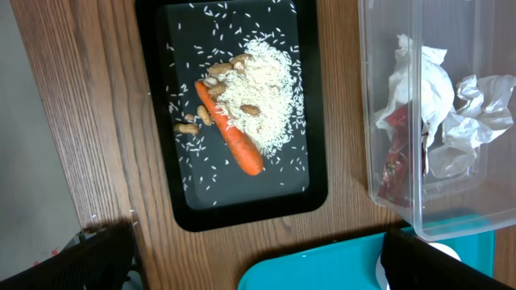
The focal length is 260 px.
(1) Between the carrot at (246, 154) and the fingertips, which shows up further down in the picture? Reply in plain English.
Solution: The fingertips are further down in the picture.
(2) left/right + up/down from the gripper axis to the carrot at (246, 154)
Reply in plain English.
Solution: Move 0.015 m left and 0.074 m down.
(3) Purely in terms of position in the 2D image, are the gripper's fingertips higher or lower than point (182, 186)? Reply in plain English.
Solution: The gripper's fingertips are lower in the 2D image.
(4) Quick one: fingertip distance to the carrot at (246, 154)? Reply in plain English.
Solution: 0.217 m from the fingertips.
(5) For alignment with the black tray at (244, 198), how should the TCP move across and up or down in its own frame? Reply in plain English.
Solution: You'd move 0.019 m left and 0.142 m down.
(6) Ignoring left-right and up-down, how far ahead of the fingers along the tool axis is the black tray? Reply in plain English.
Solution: It's 0.209 m.
